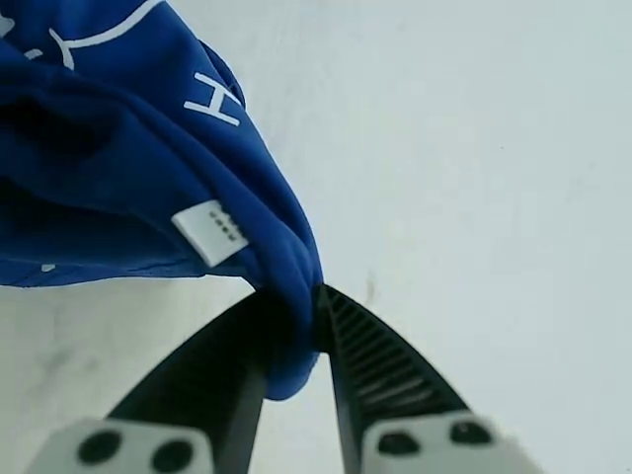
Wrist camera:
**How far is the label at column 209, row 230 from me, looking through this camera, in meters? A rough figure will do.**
The camera is 0.12 m from the label at column 209, row 230.

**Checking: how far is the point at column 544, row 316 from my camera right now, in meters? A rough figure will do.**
Somewhere near 0.31 m.

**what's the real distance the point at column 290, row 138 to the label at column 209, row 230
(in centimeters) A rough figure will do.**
Just about 13 cm.

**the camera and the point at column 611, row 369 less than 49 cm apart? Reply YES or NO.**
YES.

